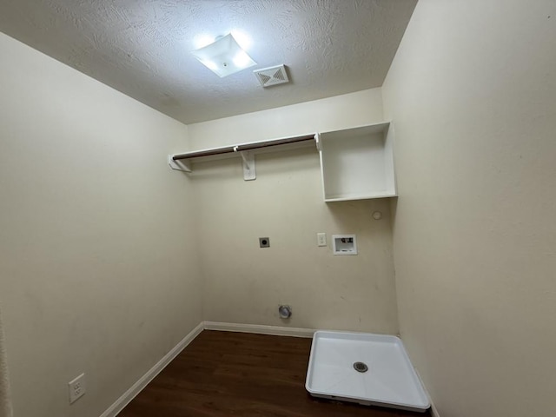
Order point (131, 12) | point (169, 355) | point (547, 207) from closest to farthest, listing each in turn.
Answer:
point (547, 207) < point (131, 12) < point (169, 355)

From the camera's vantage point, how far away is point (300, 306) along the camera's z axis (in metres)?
2.06

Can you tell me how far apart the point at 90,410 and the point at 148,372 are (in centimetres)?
40

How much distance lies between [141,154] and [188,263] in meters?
1.12

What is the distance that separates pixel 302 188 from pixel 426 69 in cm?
121

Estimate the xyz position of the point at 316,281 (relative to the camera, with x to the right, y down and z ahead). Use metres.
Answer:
(0.37, 0.69, 2.02)

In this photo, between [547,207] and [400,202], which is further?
[400,202]

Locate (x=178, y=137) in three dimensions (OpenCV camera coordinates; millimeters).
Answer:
(-1027, -731, 2178)

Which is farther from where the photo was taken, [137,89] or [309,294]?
[309,294]

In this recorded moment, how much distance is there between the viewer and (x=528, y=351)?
57cm

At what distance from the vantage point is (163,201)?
1927mm

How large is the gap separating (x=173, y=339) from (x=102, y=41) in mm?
2238

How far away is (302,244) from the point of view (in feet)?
6.68

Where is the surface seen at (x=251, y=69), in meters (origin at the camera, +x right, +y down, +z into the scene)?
(-0.18, -0.96, 1.46)

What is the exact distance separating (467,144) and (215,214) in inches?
80.2

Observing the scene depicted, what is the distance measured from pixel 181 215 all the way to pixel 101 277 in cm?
86

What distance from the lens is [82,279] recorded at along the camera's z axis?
1.27 meters

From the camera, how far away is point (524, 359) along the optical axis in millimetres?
583

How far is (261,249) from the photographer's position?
84.4 inches

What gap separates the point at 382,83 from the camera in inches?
69.1

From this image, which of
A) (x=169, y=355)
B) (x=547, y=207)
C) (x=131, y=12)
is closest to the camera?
(x=547, y=207)

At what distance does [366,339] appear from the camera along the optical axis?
188 centimetres

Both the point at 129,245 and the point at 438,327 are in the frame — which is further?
the point at 129,245
